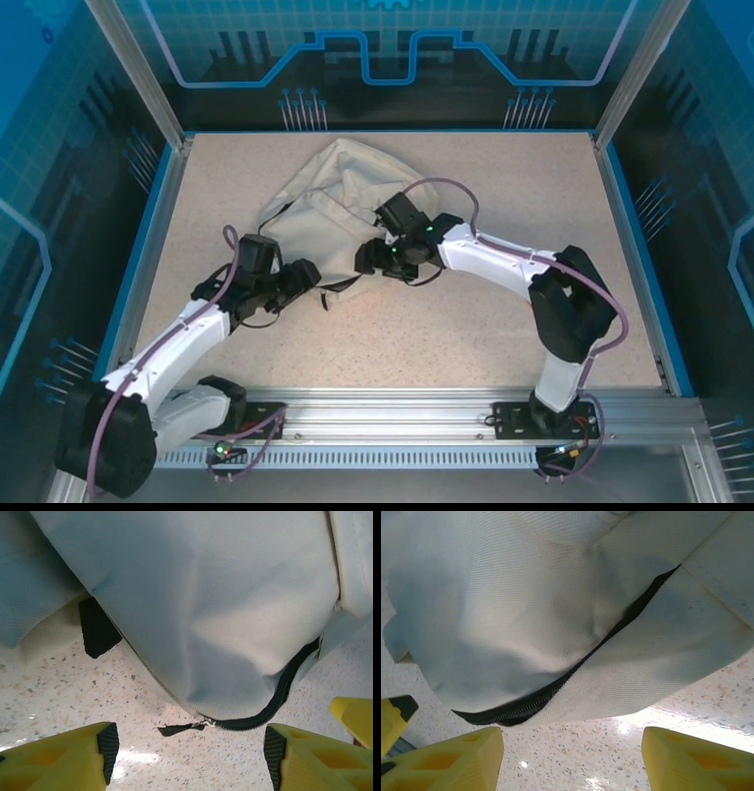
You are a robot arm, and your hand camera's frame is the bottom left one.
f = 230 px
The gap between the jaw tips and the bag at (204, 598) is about 3.1 inches.
